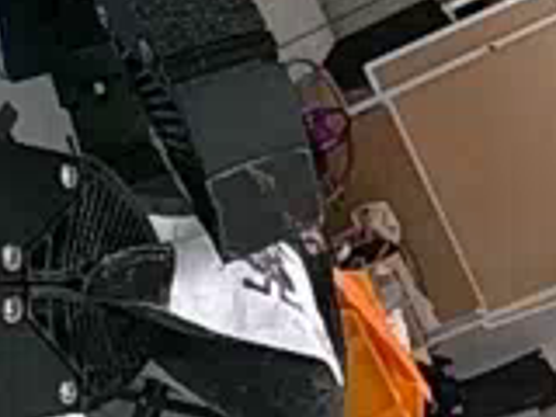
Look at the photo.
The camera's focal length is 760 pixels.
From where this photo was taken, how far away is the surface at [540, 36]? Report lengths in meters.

3.307 meters.

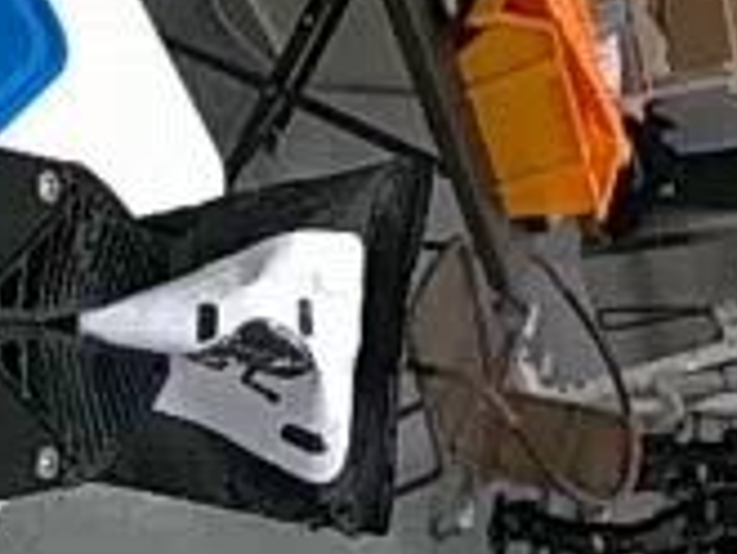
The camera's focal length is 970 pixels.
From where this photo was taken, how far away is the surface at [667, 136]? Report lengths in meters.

5.408 meters.

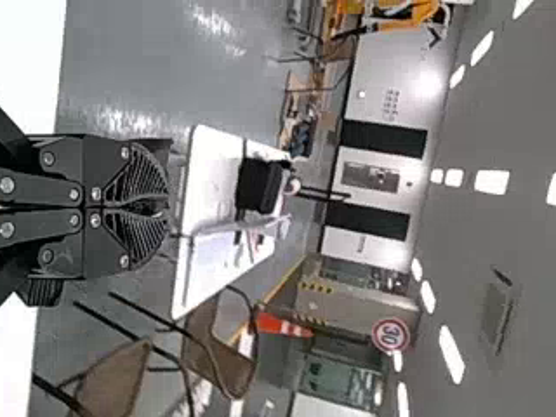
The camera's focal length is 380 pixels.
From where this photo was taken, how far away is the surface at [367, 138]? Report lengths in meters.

9.941 meters.

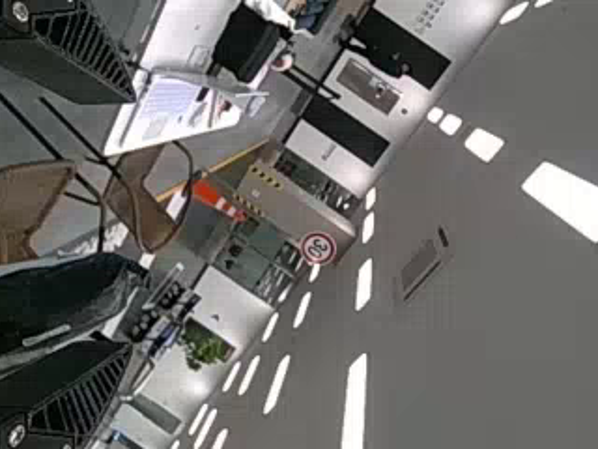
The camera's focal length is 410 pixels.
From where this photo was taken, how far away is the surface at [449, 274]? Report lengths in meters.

3.675 meters.

